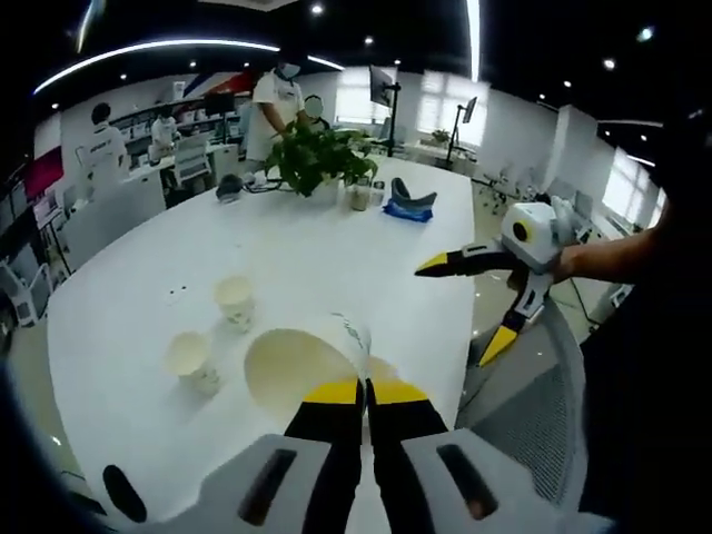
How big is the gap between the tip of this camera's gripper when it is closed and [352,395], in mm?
39

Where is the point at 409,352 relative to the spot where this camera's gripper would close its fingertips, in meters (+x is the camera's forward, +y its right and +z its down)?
(0.255, 0.086, 0.097)

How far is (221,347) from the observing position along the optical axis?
0.338m

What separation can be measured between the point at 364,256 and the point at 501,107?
17.870 feet

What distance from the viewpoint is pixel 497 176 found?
4.371 meters

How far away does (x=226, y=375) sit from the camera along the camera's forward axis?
0.299 m

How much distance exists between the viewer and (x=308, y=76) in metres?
4.766

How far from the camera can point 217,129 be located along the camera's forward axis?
308.9cm

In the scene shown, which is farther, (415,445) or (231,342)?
(231,342)

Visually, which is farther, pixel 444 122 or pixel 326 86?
pixel 326 86

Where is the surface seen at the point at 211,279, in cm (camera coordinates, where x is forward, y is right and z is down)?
(46.8, -34.8, 3.2)

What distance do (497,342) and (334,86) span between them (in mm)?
6581

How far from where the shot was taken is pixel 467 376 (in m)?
0.366

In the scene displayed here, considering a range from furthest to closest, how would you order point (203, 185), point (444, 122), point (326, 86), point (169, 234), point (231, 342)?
1. point (326, 86)
2. point (444, 122)
3. point (203, 185)
4. point (169, 234)
5. point (231, 342)

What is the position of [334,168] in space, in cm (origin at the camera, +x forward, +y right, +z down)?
(74.9, -9.2, -33.1)

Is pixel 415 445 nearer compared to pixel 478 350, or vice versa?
pixel 415 445

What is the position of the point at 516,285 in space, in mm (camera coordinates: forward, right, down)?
(273, 214, 27)

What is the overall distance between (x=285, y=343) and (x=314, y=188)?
2.487 feet

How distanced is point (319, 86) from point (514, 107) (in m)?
4.842

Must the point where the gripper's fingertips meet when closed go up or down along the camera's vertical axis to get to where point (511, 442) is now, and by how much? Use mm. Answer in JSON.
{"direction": "down", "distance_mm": 186}

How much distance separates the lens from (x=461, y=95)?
3938mm

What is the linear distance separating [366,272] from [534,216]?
1.294 ft

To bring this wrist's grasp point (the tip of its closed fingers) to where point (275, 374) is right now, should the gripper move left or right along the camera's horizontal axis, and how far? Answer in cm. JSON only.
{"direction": "left", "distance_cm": 4.3}

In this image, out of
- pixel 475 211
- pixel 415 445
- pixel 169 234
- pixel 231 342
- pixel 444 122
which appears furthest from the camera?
pixel 444 122

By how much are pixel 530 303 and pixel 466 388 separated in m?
0.221

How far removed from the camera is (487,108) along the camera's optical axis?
371.9 cm

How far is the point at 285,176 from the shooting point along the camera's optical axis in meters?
0.784
